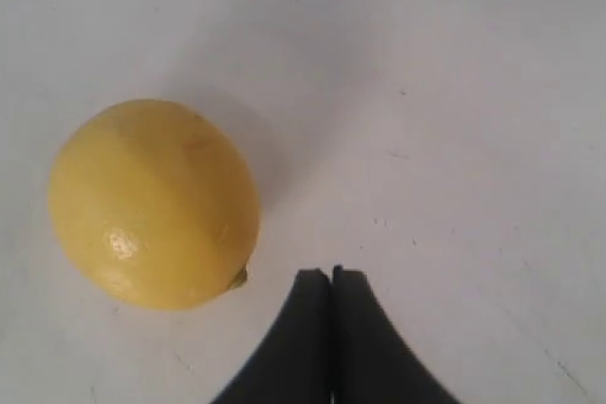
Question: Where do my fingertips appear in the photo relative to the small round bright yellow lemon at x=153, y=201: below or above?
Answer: The fingertips appear below the small round bright yellow lemon at x=153, y=201 in the photo.

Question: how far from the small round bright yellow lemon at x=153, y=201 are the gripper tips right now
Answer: 0.065 m, roughly.

